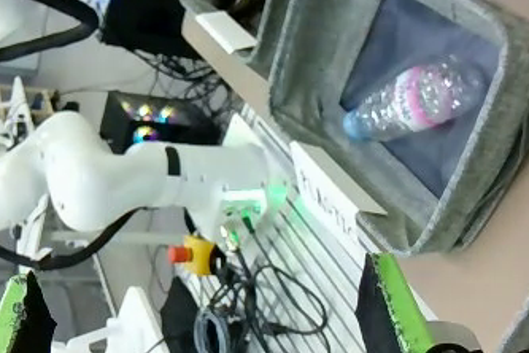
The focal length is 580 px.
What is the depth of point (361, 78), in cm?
65.0
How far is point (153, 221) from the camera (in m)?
2.885
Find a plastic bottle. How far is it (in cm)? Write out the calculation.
Position in the image: (429, 94)
Endpoints: (400, 74), (426, 129)
Apparent size = √((426 - 400)² + (129 - 74)²) = 61 px
Real size ≈ 6.0 cm
Distance from the camera = focal length × real size / apparent size = 580 × 6.0 / 61 = 57.0 cm
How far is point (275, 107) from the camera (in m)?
0.670
